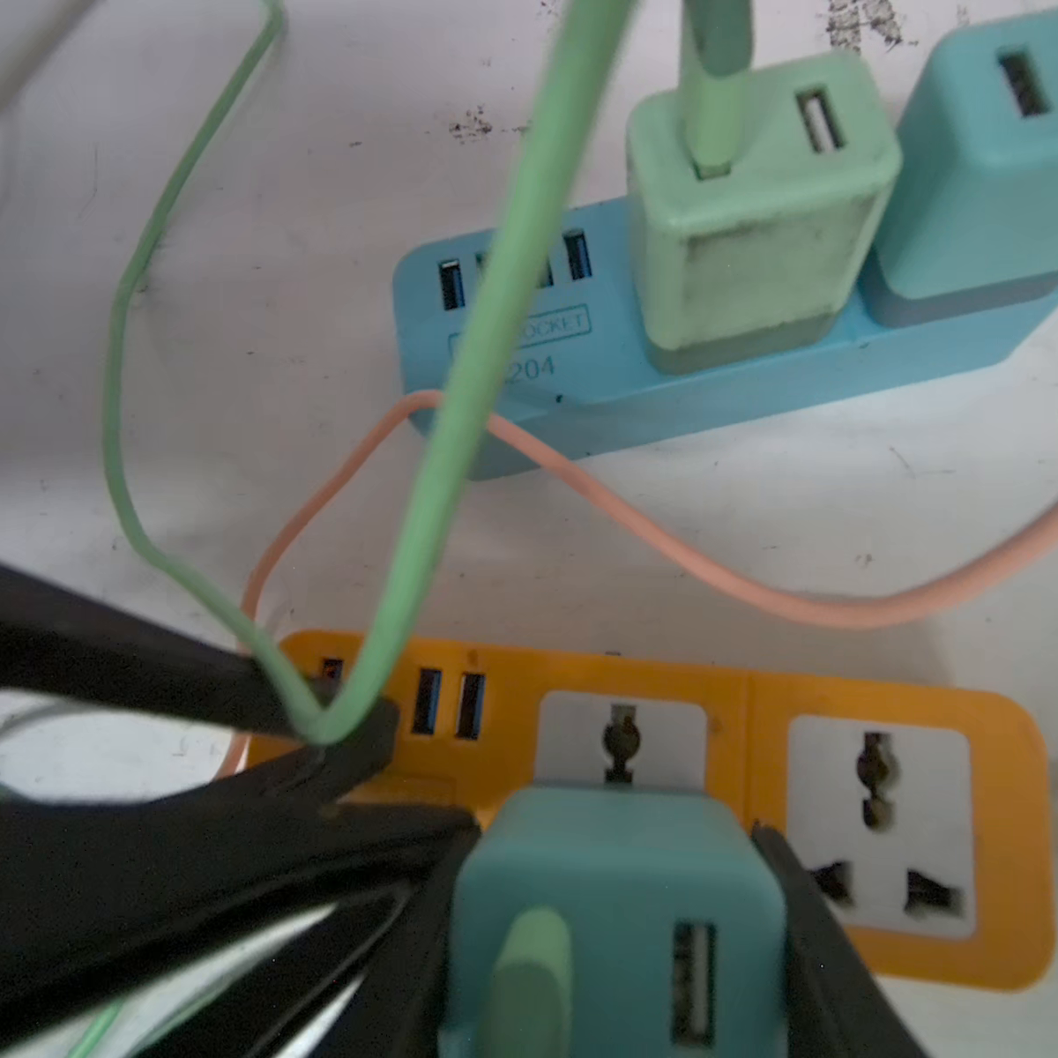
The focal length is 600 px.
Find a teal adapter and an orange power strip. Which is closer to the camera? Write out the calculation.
Teal adapter: pixel (614, 880), depth: about 7.1 cm
Orange power strip: pixel (742, 697), depth: about 11.8 cm
Comparison: 7.1 < 11.8
Answer: teal adapter
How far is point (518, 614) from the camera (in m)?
0.156
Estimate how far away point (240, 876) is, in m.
0.065
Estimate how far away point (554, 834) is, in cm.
7.7
